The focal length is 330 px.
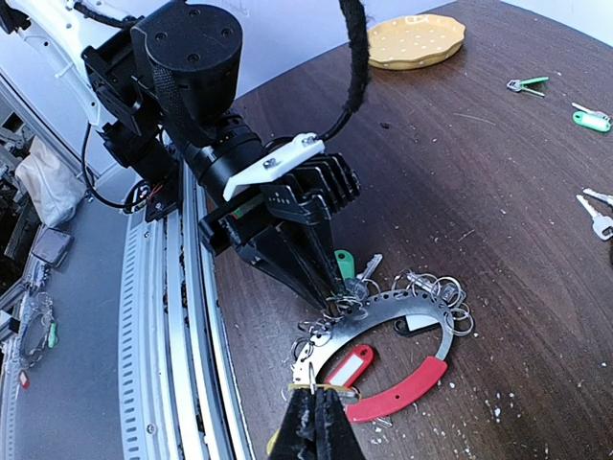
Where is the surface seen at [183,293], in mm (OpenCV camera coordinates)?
(-147, 76, 352)

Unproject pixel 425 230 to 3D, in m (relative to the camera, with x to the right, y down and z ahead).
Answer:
(0.103, 0.003, 0.282)

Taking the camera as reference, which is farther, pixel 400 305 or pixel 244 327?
pixel 244 327

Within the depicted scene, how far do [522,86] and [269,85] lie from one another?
0.435 m

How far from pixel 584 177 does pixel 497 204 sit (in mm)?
106

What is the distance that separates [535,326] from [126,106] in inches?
13.92

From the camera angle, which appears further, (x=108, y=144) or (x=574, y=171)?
(x=108, y=144)

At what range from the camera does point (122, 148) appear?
401mm

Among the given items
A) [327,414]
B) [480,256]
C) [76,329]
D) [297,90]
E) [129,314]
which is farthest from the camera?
[297,90]

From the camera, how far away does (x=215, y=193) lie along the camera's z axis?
22.5cm

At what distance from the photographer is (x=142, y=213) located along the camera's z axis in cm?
48.2

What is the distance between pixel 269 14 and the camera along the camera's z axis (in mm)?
555

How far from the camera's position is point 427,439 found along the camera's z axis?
0.184 m

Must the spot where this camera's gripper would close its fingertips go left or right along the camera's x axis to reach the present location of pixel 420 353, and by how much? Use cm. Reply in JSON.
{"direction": "right", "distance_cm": 8.1}

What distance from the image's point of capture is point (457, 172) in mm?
303

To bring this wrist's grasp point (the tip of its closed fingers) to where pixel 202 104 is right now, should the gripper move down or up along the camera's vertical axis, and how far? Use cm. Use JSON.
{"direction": "up", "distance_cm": 12.9}

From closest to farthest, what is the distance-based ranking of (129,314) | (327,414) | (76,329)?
(327,414) → (129,314) → (76,329)

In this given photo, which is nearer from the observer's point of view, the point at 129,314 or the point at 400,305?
the point at 400,305

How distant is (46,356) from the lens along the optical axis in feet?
1.250

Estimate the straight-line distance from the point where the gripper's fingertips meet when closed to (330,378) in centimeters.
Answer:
15.7

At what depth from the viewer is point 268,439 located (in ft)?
0.731

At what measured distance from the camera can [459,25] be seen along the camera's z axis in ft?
1.436

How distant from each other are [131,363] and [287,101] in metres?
0.449

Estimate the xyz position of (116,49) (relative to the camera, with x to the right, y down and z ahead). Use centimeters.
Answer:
(-15.8, -14.5, 20.5)

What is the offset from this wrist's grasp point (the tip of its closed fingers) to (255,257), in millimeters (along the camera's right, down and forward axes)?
(-39, -35, 126)

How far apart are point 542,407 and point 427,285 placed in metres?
0.136

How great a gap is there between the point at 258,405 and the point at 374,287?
0.467ft
